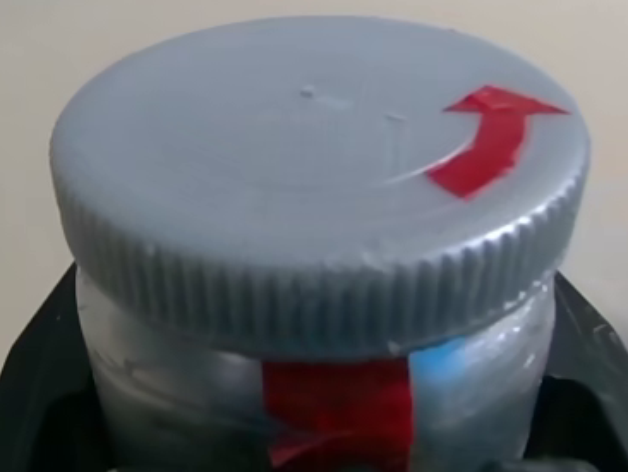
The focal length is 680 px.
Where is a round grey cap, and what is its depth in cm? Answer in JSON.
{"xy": [289, 187], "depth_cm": 6.7}
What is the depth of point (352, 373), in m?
0.068
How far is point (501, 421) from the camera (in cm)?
7.7
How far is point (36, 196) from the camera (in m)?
0.287
